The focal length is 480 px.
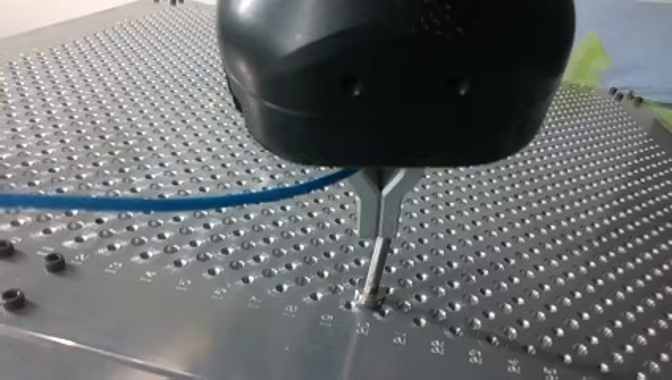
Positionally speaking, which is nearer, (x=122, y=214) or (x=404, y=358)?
(x=404, y=358)

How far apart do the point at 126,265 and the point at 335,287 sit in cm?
11.7

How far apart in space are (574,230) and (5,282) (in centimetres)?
38.0

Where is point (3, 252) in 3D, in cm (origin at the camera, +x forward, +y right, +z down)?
(25.6, -17.9, 2.5)

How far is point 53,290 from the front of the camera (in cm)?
24.3

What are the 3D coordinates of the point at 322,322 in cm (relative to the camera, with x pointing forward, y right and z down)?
(25.5, -1.0, 6.2)

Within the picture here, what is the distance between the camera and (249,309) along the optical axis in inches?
10.00

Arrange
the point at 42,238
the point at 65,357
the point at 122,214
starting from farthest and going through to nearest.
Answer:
the point at 122,214
the point at 42,238
the point at 65,357

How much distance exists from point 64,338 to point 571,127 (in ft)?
1.891

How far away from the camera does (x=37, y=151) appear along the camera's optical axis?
13.84 inches

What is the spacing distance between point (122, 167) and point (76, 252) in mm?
100

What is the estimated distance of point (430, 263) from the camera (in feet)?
1.029

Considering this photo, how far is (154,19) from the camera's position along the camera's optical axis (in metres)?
0.696

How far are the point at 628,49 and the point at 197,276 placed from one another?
995mm

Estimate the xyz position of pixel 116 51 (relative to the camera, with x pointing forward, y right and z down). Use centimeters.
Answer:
(56.0, -26.1, -17.8)

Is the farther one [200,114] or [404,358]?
[200,114]

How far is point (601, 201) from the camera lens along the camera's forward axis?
43.2 centimetres

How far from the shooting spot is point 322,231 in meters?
0.324

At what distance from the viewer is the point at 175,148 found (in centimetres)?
38.8

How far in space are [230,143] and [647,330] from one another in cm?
33.1

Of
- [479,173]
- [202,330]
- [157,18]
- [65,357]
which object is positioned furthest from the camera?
[157,18]

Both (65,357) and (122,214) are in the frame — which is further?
(122,214)

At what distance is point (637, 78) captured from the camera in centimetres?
85.8
